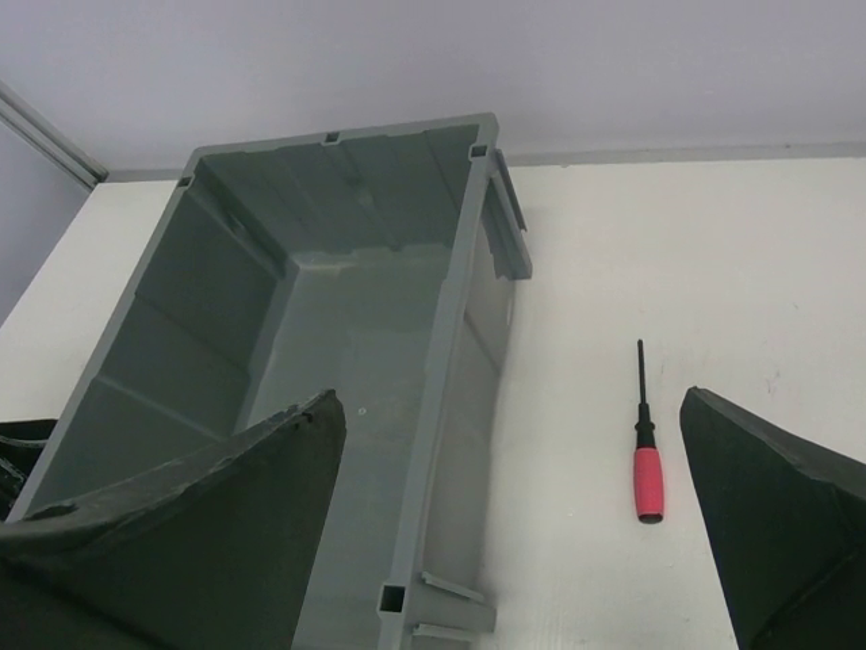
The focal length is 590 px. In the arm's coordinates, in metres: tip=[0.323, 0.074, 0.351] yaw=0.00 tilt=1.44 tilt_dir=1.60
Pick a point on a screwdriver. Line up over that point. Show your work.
Screwdriver: pixel (647, 461)
Going straight down, the gripper lands at: (616, 588)
Offset right in the picture ~ 0.033 m
Offset up in the picture ~ 0.088 m
Picture right, in the arm's axes = (cos(yaw), sin(yaw)) = (cos(0.00), sin(0.00)) = (1.000, 0.000)
Picture up, in the arm's axes = (-sin(yaw), cos(yaw)) = (0.000, 1.000)
Move = offset right * picture right + offset up * picture up = 0.033 * (1.000, 0.000) + 0.088 * (0.000, 1.000) = (0.033, 0.088) m
Target = tip + move = (0.323, 0.074) + (0.033, 0.088) = (0.356, 0.162) m
Distance to move = sqrt(0.033**2 + 0.088**2) = 0.094 m
Lined up before the move (within 0.02 m)? 0.094 >= 0.02, so no
